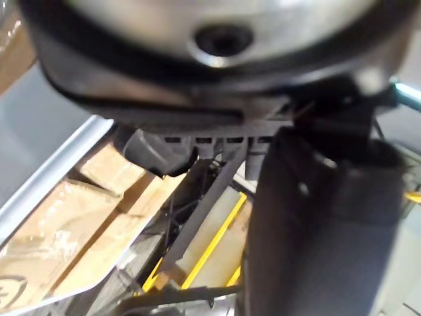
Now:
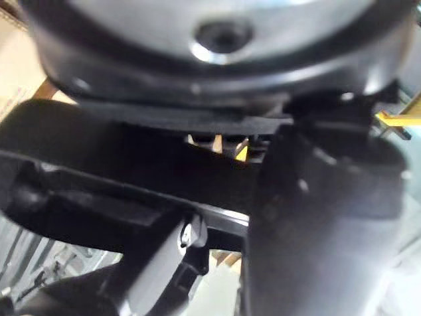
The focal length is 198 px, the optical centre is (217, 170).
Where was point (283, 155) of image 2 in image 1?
on the gripper
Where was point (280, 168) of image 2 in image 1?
on the gripper
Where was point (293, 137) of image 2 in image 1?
on the gripper
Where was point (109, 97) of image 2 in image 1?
on the gripper
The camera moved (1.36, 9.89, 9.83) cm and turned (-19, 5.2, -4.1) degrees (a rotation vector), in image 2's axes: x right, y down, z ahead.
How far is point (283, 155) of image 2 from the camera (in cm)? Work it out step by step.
In image 1: it moves with the camera, so can't triangulate
Estimated depth: about 5.2 cm
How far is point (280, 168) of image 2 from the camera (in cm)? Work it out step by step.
In image 1: it moves with the camera, so can't triangulate
Estimated depth: about 5.4 cm
